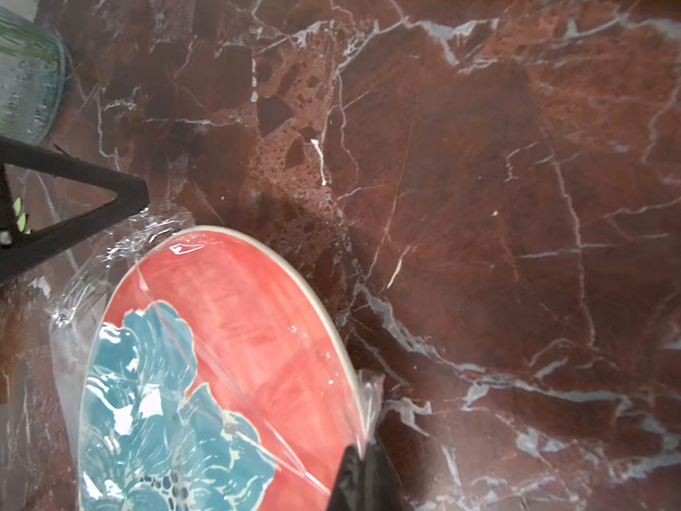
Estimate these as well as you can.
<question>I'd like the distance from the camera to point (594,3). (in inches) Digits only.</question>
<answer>5.0</answer>
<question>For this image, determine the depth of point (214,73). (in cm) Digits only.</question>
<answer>24.9</answer>
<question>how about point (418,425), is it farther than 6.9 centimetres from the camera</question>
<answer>yes</answer>
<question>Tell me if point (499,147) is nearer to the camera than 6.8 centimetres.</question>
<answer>no</answer>
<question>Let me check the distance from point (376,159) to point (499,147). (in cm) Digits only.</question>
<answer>5.6</answer>
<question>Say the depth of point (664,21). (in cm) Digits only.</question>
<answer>11.4</answer>
